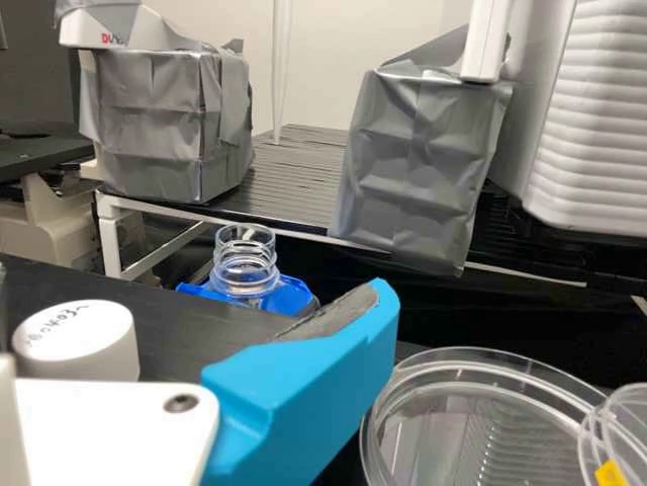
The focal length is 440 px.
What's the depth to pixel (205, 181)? ~35.3 cm
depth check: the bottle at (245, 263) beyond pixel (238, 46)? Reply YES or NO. NO
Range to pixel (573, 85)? ~23.7 cm
